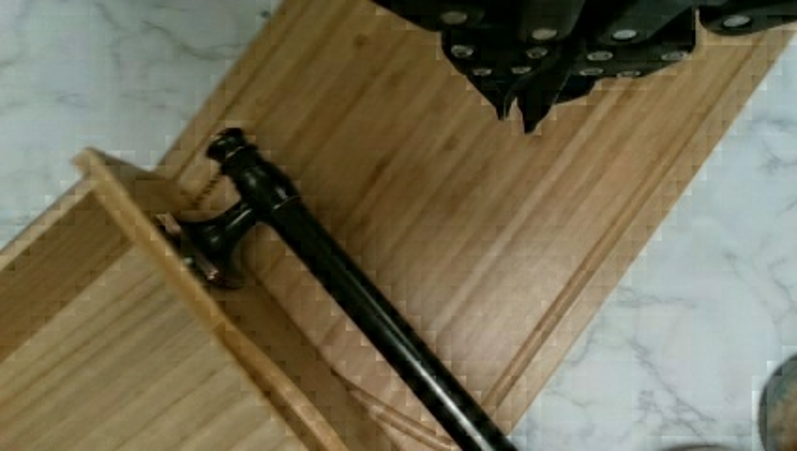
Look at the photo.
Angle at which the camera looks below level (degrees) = 82
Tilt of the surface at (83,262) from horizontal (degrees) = 89
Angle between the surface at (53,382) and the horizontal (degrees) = 3
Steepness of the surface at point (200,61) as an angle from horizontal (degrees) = 0
